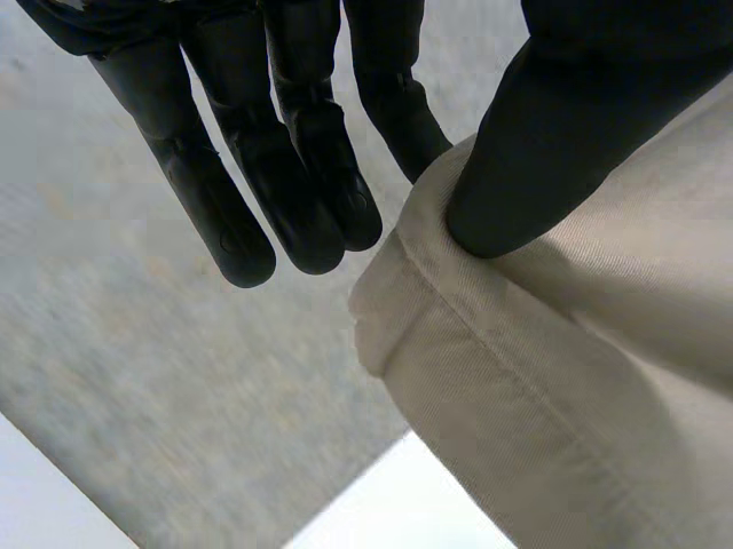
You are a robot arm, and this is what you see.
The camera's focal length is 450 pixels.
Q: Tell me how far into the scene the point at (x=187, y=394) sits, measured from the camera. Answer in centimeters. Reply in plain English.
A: Approximately 63.8 cm.
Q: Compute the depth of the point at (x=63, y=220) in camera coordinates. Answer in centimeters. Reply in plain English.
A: Roughly 58.8 cm.
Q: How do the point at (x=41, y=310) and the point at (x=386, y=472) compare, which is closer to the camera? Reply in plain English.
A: It looks like the point at (x=41, y=310) is nearer.
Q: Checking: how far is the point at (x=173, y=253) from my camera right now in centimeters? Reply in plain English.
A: The depth is 62.5 cm.
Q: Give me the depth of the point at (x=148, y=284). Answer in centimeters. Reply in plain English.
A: Its depth is about 61.8 cm.
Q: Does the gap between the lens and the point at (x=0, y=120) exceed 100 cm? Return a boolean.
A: false
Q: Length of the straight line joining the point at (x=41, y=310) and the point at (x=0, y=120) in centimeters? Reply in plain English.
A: Just about 24.6 cm.
